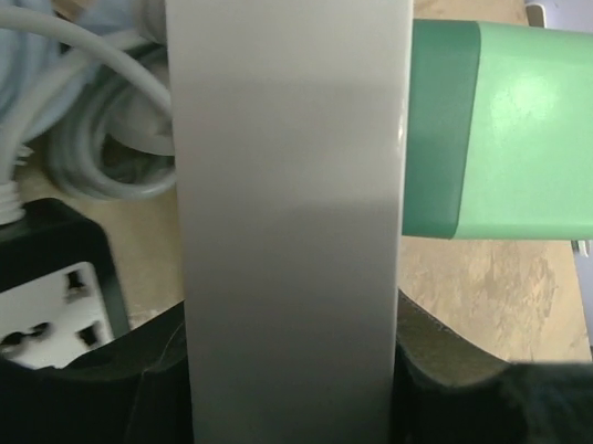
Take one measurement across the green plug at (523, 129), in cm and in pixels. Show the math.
Physical span ≈ 4.0 cm
Opposite edges: (517, 239), (529, 28)
Span in pixels = √((529 - 517)² + (239 - 28)²) = 211 px
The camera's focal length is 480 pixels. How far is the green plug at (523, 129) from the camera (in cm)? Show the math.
Distance from the camera = focal length · physical span / span in pixels = 480 · 4.0 / 211 = 9.1 cm
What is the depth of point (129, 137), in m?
0.176
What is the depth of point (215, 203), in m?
0.063
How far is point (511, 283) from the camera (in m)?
0.490
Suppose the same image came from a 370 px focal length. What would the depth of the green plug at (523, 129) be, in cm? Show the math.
Distance from the camera = focal length · physical span / span in pixels = 370 · 4.0 / 211 = 7.0 cm
